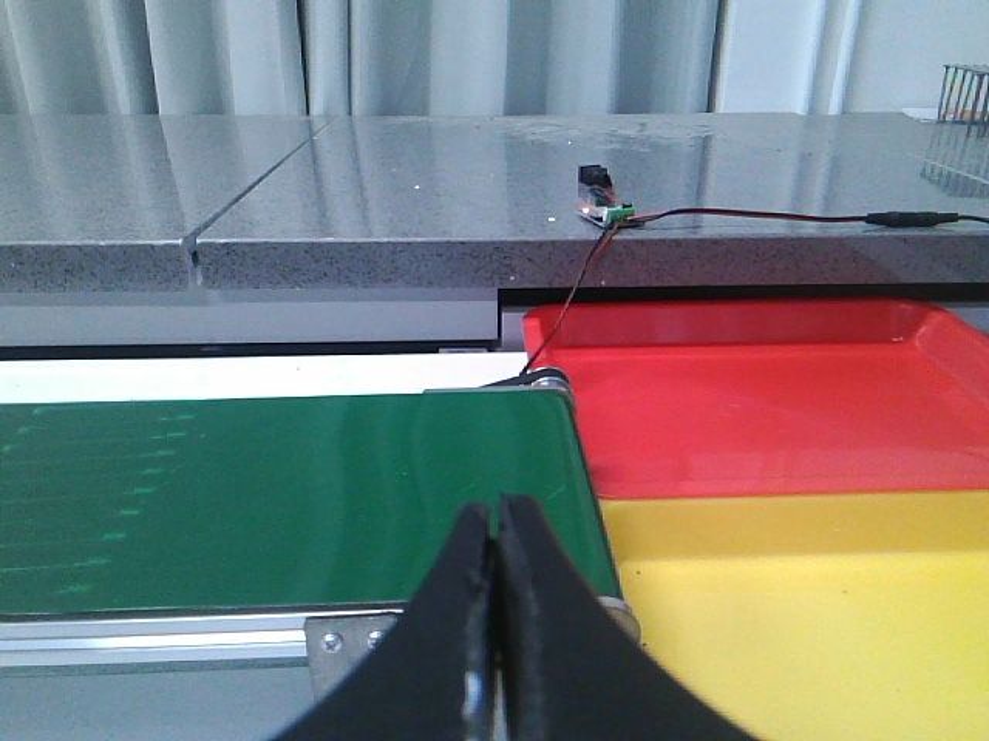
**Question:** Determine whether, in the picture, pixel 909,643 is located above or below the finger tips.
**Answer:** Pixel 909,643 appears below the finger tips in the picture.

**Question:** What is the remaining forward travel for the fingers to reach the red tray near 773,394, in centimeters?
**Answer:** 37.9 cm ahead.

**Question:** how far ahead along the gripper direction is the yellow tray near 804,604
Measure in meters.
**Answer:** Close to 0.181 m.

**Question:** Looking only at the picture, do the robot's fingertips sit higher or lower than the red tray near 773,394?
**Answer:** The robot's fingertips are lower in the picture.

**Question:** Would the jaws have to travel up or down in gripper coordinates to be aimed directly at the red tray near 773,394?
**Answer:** For pointing at the red tray near 773,394, the required vertical shift in the gripper frame is down.

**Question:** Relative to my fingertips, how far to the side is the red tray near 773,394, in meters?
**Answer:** About 0.194 m right.

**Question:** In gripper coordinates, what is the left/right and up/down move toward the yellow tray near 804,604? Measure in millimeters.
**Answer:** The gripper should go 139 mm right and 155 mm down.

